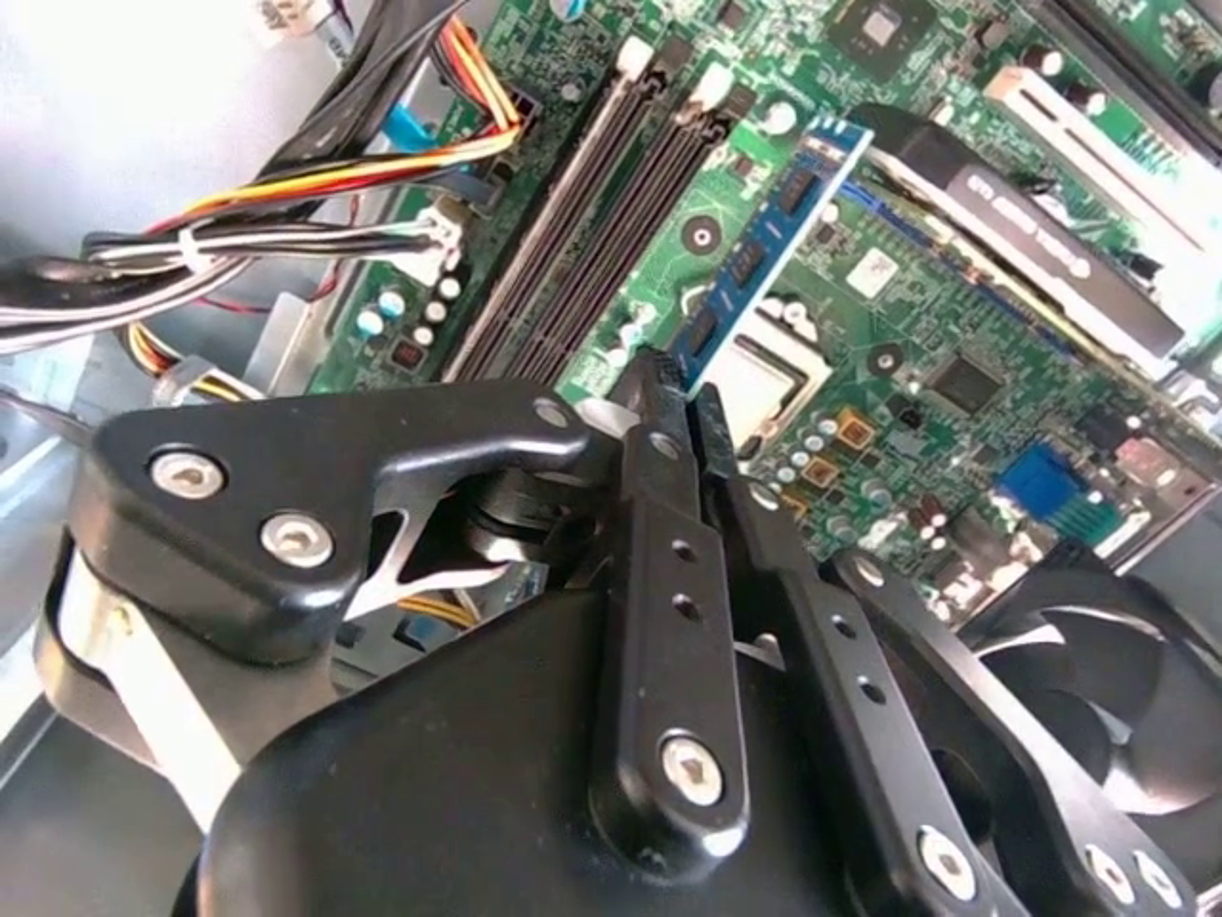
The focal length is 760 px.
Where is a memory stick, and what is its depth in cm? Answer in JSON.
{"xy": [774, 237], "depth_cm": 15.0}
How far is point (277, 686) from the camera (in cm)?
7.0
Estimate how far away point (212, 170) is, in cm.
23.2
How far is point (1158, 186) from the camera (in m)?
0.208
